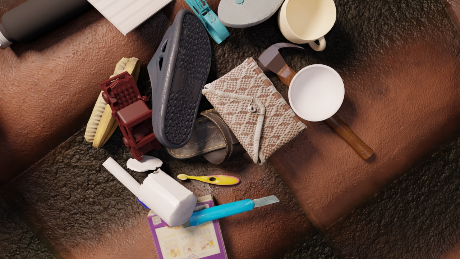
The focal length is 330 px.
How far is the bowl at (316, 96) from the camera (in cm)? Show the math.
Edge pixels: (316, 64), (316, 121)
Physical size parallel to the image plane ≈ 11.5 cm
Size in pixels = 121 - 64 = 57 px
Distance from the camera = focal length · physical size / size in pixels = 330 · 11.5 / 57 = 66.6 cm
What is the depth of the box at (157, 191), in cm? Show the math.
Edge pixels: (128, 159), (189, 219)
Physical size parallel to the image plane ≈ 17.1 cm
Size in pixels = √((189 - 128)² + (219 - 159)²) = 86 px
Distance from the camera = focal length · physical size / size in pixels = 330 · 17.1 / 86 = 65.6 cm
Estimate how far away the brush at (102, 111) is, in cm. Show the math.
Edge pixels: (133, 57), (94, 147)
Physical size parallel to the image plane ≈ 19.5 cm
Size in pixels = √((133 - 94)² + (147 - 57)²) = 98 px
Distance from the camera = focal length · physical size / size in pixels = 330 · 19.5 / 98 = 65.7 cm
